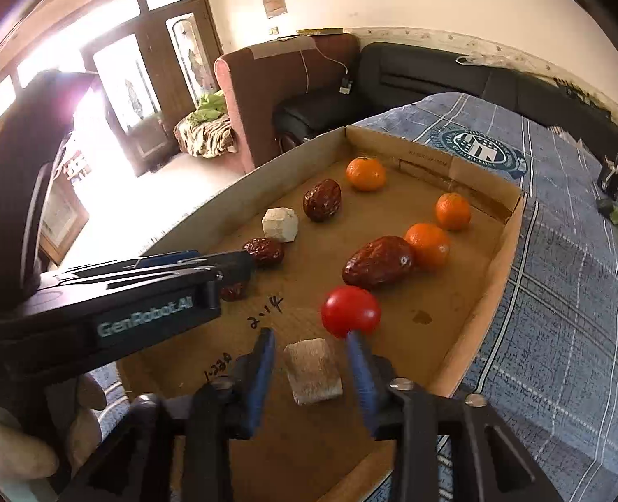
Query: Is point 242,331 nearer than 7 cm to the camera or not?
Result: no
Query: Let me know whether the pale beige block at 312,371 is farther from the camera than 5 cm.
Result: yes
Query: Along the viewing direction, how far away is the glossy red tomato at 350,312?
Result: 12.2 cm
Query: From where this photo was taken, how far away is point 282,213?
Result: 18.1 cm
